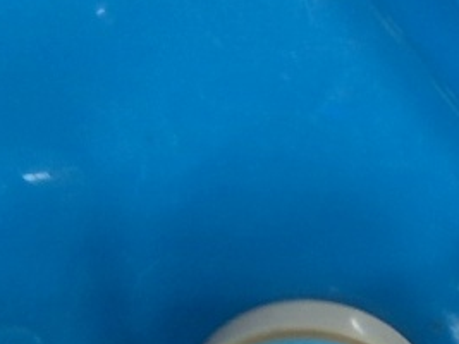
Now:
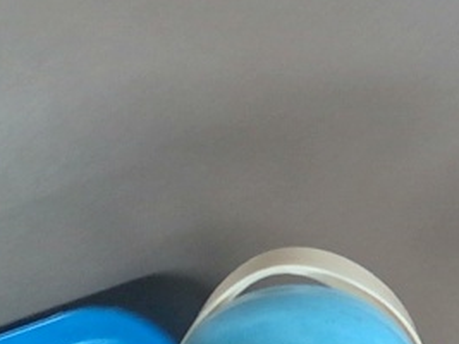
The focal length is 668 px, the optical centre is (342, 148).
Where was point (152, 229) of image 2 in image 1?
out of view
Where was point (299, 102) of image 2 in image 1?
out of view
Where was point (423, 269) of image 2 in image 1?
out of view
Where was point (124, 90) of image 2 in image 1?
out of view
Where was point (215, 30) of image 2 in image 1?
out of view
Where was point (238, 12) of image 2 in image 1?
out of view
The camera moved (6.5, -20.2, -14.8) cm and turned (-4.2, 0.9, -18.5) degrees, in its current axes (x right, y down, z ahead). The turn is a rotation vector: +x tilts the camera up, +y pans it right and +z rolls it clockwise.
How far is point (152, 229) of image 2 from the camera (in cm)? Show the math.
In image 1: out of view, so can't triangulate
Depth by eye ≈ 27.1 cm
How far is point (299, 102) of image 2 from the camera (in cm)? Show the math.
In image 1: out of view, so can't triangulate
Depth by eye ≈ 25.9 cm
